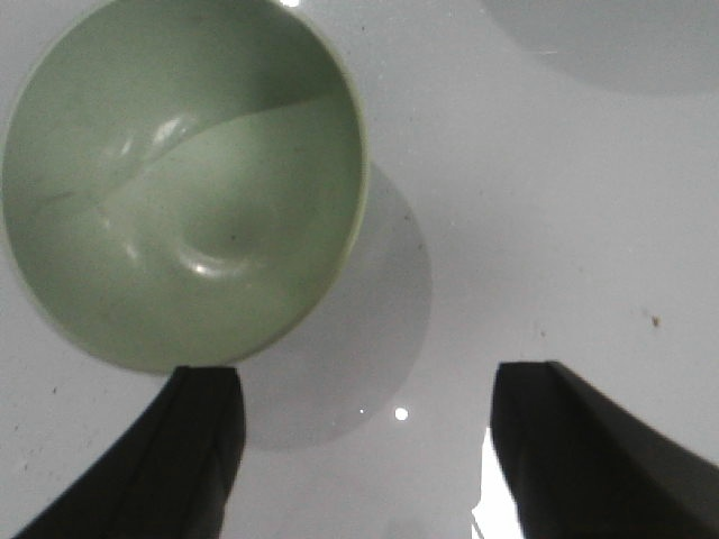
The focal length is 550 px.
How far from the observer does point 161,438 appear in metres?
0.089

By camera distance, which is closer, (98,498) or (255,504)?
(98,498)

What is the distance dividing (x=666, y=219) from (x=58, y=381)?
270 millimetres

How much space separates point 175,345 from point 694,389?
0.199 m

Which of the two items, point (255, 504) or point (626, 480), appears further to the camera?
point (255, 504)

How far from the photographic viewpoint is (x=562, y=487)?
0.085 metres

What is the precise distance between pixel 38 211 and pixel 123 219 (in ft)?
0.137

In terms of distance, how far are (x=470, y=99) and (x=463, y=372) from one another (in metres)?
0.116

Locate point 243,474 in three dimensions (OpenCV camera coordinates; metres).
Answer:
(-0.048, 0.093, 0.237)

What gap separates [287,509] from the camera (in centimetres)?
23.4

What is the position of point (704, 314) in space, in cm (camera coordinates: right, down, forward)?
(13.7, 2.3, 21.9)

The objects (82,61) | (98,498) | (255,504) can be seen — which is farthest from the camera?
(255,504)

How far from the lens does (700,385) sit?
21.7 cm

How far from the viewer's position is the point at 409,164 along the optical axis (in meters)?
0.240

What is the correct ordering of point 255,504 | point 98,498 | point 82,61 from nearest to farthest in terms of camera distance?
point 98,498 < point 82,61 < point 255,504

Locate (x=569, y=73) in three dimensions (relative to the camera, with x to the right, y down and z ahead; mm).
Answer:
(90, -77, 234)

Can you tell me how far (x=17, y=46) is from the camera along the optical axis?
27.1 centimetres

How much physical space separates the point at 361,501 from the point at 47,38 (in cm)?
25.9

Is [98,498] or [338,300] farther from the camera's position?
[338,300]

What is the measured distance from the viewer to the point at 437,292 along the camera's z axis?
0.765 ft

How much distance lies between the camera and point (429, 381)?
0.230 meters

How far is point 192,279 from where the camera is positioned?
246mm

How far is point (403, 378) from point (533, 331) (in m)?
0.056
